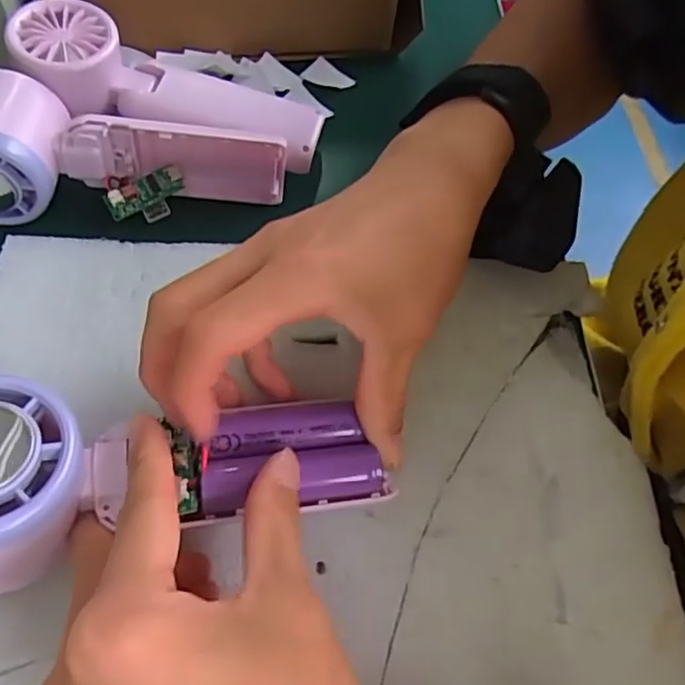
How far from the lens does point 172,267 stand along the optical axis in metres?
0.30

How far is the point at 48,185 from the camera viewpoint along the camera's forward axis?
0.962 ft

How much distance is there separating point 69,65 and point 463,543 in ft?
0.93

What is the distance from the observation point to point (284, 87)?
377 mm

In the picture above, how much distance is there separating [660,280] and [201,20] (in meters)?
0.28

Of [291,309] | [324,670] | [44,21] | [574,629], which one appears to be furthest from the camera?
[44,21]

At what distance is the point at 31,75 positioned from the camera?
297 mm

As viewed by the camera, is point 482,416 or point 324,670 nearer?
point 324,670

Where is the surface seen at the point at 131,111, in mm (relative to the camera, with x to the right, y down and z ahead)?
(-110, -121, 320)

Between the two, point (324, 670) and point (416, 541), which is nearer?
point (324, 670)

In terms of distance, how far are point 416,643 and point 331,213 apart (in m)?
0.15

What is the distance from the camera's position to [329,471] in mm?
239

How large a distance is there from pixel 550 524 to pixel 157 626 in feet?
0.51

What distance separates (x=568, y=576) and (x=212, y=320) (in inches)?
6.29

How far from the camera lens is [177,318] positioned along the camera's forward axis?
21.4 cm

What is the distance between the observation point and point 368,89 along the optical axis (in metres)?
0.40

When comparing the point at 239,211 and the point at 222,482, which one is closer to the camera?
the point at 222,482

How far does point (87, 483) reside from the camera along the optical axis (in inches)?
8.49

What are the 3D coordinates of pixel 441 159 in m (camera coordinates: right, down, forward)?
(0.039, -0.073, 0.254)

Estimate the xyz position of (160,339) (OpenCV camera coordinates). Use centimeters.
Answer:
(-6.2, -0.1, 21.6)

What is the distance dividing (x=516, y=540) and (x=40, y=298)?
22.5 centimetres

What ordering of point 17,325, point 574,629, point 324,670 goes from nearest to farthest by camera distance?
point 324,670, point 574,629, point 17,325

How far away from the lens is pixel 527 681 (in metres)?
0.23
